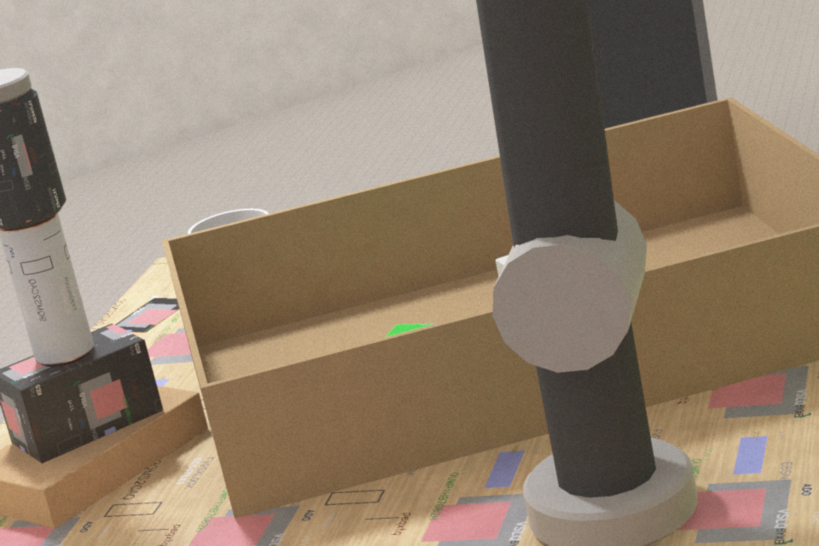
| closer to viewer the card at (x=149, y=315) vs the box at (x=95, y=463) | The box. |
| camera-nearest of the can at (x=48, y=292) and the spot at (x=681, y=528) | The spot at (x=681, y=528). |
| depth of the spot at (x=767, y=266) | 5.4 feet. |
| the spot at (x=154, y=350) observed depth | 6.6 feet. |
| the spot at (x=769, y=111) vs the spot at (x=726, y=304) farther | The spot at (x=769, y=111). |
